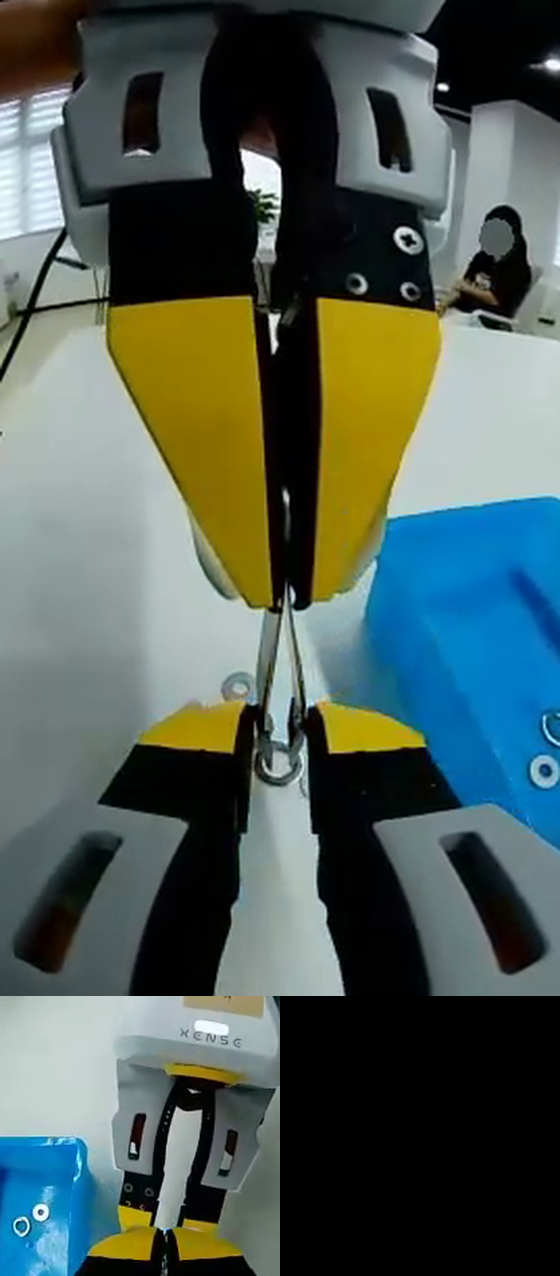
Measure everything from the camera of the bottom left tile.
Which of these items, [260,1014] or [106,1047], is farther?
[106,1047]

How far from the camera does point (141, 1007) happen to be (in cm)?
8.2

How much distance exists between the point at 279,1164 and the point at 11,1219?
0.263m

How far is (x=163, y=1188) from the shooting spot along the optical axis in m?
0.254

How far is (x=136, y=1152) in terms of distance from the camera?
158mm

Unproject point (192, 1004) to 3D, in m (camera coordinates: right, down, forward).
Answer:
(0.016, -0.039, 0.078)

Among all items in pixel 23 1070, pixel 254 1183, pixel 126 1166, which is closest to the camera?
pixel 126 1166

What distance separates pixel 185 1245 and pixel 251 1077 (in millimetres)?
63

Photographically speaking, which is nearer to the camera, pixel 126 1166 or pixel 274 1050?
pixel 274 1050

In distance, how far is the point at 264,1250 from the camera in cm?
21.5

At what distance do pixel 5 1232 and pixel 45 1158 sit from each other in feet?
0.273

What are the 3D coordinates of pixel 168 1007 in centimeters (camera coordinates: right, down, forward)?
(0.8, -3.9, 8.0)

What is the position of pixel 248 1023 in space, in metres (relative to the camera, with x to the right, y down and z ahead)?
(0.032, -0.033, 0.076)

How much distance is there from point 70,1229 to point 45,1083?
0.650 ft

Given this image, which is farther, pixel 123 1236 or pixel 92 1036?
pixel 92 1036

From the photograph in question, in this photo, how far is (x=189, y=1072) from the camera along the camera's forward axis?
92 millimetres

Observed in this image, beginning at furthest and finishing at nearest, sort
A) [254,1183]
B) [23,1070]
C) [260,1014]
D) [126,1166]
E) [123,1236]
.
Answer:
1. [23,1070]
2. [254,1183]
3. [126,1166]
4. [123,1236]
5. [260,1014]

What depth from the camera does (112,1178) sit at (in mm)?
261

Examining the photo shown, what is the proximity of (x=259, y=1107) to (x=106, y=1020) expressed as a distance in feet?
1.004

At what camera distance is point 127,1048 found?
9.2 centimetres

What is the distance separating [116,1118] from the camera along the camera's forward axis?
15.8cm

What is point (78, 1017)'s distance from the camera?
1.279ft

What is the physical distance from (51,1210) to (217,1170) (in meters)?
0.162
